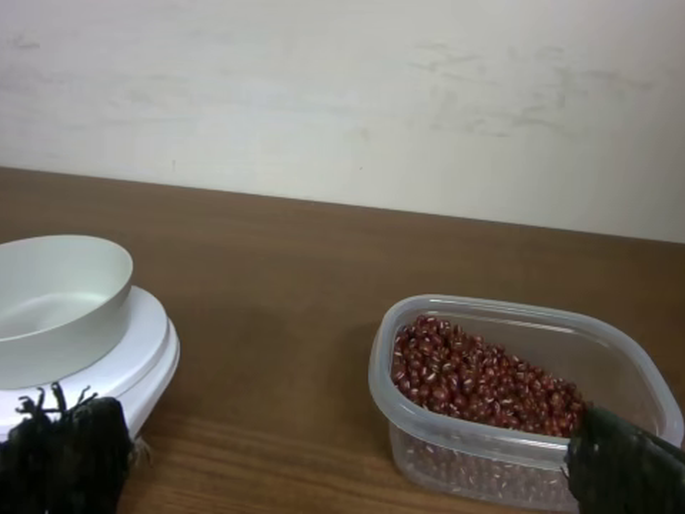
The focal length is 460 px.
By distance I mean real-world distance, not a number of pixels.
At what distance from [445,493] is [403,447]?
4.0 centimetres

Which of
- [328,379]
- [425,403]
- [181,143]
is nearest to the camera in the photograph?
[425,403]

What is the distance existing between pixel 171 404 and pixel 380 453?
0.472ft

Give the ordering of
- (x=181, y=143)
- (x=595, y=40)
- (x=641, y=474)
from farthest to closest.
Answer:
(x=181, y=143) > (x=595, y=40) > (x=641, y=474)

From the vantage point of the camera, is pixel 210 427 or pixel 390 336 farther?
pixel 210 427

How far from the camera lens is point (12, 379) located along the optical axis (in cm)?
26.2

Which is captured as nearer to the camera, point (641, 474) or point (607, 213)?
point (641, 474)

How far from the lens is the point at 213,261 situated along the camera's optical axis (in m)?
0.486

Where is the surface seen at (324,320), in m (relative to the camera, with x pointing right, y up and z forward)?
(-0.015, -0.056, 0.407)

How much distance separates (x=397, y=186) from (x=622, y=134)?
27.6cm

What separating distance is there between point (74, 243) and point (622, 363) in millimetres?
374

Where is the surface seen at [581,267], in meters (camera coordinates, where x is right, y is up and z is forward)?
(0.268, -0.012, 0.510)

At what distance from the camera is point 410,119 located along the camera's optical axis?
0.572 m

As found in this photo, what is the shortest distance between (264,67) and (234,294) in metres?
0.304

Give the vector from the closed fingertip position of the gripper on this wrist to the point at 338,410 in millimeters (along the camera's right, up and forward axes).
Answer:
(-5, -71, 224)

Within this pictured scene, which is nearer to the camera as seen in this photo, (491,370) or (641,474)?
(641,474)

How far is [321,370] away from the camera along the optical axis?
35.2cm

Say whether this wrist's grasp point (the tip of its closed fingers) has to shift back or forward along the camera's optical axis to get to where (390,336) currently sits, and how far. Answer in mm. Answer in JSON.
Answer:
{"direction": "forward", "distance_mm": 182}

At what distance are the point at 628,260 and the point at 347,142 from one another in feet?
1.212

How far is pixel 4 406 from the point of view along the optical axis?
0.861ft

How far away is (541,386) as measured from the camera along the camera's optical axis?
27.5 centimetres

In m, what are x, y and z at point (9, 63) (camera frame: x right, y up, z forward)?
(-0.447, 0.260, 0.628)

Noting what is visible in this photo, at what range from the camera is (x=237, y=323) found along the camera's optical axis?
0.398 metres

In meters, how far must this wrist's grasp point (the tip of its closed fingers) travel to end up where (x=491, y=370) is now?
0.206

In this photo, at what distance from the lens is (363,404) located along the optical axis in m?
0.325

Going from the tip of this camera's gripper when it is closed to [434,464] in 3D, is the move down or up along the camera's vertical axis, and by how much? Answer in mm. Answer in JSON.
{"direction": "down", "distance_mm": 81}

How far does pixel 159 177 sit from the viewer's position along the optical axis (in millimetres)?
669
